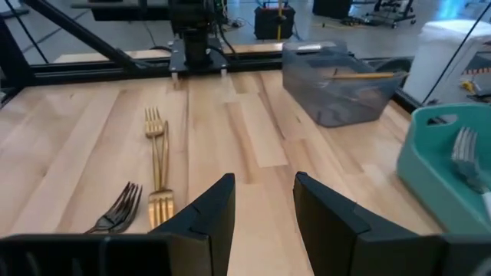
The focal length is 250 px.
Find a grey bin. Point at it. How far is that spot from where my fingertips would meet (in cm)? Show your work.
Where the fingertips would meet: at (268, 181), depth ≈ 10.9 cm
Grey bin: at (340, 102), depth ≈ 37.4 cm
Forward = object depth − fingertip depth = 37.4 − 10.9 = 26.5 cm
Right of the fingertips ≈ 13.4 cm
Down from the fingertips ≈ -7.4 cm
Distance = √(forward² + right² + down²) = √(26.5² + 13.4² + (-7.4)²) = 30.6 cm
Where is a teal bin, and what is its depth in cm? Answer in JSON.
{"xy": [433, 180], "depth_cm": 25.3}
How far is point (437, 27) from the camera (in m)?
1.735
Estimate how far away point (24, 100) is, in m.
0.466
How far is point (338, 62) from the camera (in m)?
0.546
